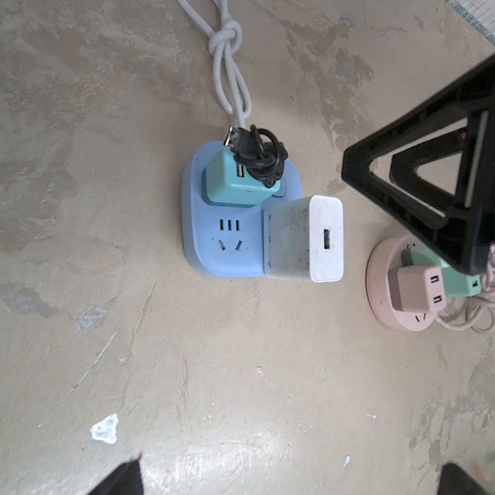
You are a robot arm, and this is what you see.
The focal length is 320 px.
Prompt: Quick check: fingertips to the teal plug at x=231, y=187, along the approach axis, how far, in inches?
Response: Around 5.4 in

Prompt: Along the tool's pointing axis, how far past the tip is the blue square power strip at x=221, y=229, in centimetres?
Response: Around 15.1 cm

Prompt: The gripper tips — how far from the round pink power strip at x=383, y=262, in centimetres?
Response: Around 27.8 cm

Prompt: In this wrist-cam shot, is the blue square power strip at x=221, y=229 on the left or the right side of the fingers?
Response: Left

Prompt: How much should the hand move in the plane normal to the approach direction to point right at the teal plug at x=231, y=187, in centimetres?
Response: Left 3.9 cm and up 3.3 cm

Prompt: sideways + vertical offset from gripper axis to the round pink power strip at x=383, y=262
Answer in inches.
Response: Right 3.9 in and down 3.0 in

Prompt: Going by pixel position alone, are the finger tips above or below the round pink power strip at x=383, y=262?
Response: Below

